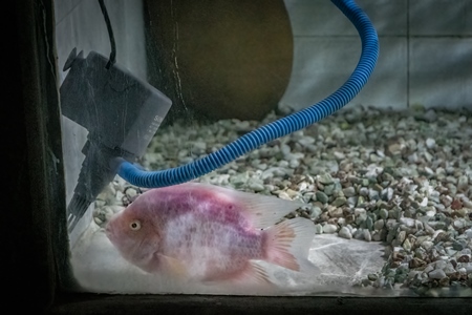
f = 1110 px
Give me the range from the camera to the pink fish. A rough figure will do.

1.2 meters.

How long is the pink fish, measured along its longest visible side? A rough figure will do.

0.2 meters.

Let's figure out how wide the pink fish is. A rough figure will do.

0.1 meters.

